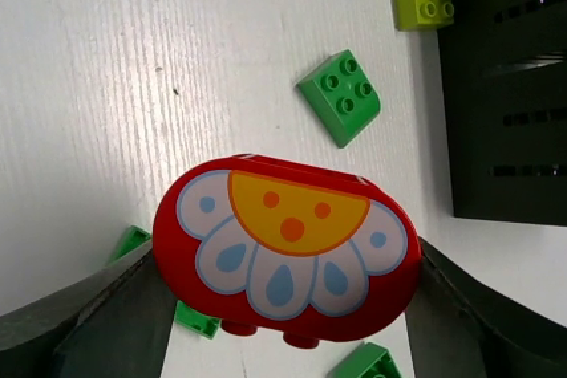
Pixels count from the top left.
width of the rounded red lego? About 0.039 m.
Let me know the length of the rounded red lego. About 0.063 m.
